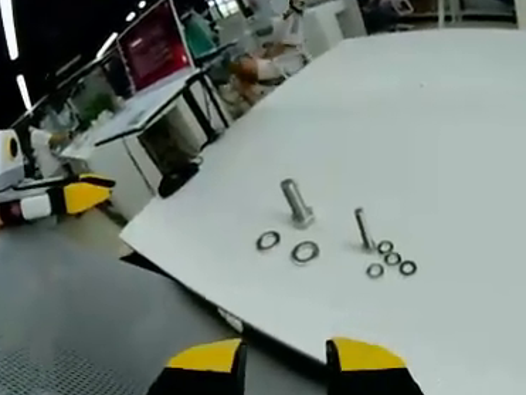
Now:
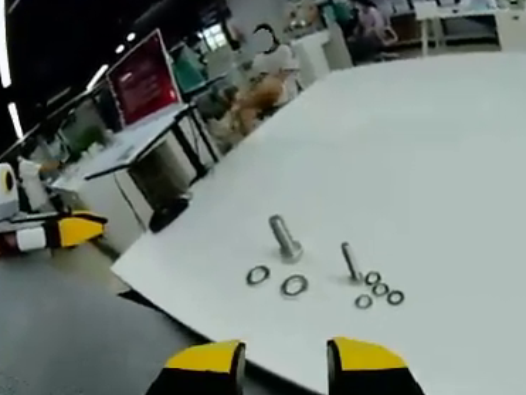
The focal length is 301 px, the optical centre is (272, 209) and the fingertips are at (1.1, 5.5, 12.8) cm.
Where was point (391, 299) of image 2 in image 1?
[403, 269]
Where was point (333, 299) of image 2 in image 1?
[344, 266]
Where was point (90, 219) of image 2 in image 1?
[96, 183]
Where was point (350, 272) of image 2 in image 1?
[363, 239]
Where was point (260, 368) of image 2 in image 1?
[266, 336]
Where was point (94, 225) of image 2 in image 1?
[101, 189]
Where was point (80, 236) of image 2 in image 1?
[86, 202]
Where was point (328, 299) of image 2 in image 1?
[339, 266]
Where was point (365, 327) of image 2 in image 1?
[375, 298]
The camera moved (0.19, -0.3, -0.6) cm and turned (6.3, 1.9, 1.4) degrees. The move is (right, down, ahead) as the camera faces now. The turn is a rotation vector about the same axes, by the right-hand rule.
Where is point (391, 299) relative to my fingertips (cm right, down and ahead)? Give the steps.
Same point in image 1: (403, 269)
Lens distortion: too large to triangulate
Estimated depth ≈ 29.4 cm
Right of the camera ≈ 12.7 cm
Down from the camera ≈ 9.6 cm
Offset = (right, down, depth) - fingertips = (12.7, 9.6, 29.4) - (1.1, 5.5, 12.8) = (11.6, 4.1, 16.6) cm
Between the fingers? no
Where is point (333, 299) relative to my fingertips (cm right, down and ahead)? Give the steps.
Same point in image 1: (344, 266)
Lens distortion: small
With the camera's turn undone = (344, 266) rotated by (-6.3, -1.9, -1.4) degrees = (337, 299)
Disparity in x = 337 - 333 = 4 px, too small to triangulate
Estimated depth ≈ 32.8 cm
Right of the camera ≈ 7.0 cm
Down from the camera ≈ 10.2 cm
Offset = (right, down, depth) - fingertips = (7.0, 10.2, 32.8) - (1.1, 5.5, 12.8) = (5.9, 4.7, 20.0) cm
Between the fingers? no
